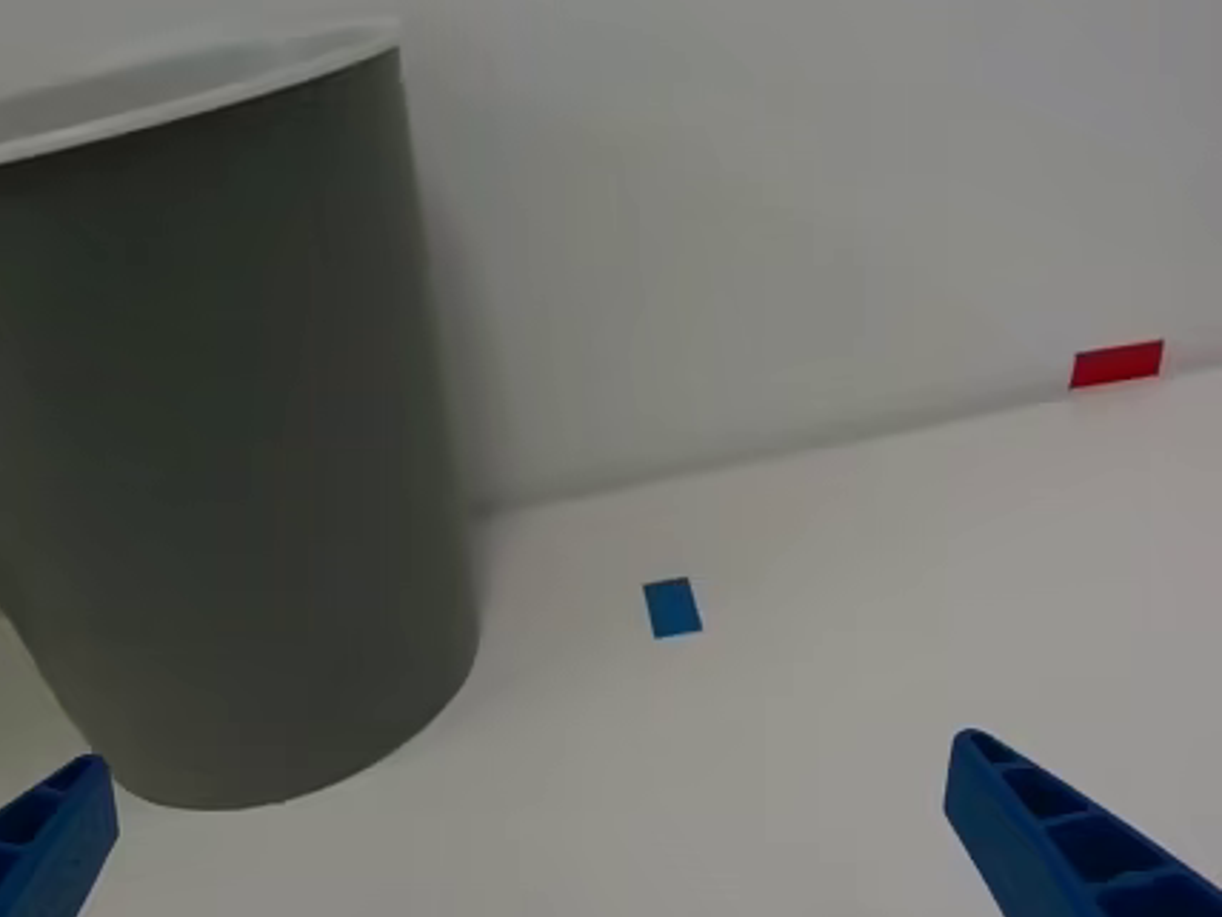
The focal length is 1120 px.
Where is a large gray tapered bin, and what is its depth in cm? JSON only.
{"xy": [198, 449], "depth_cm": 31.5}
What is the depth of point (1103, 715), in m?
0.352
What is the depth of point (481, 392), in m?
0.516
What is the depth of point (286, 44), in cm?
42.8
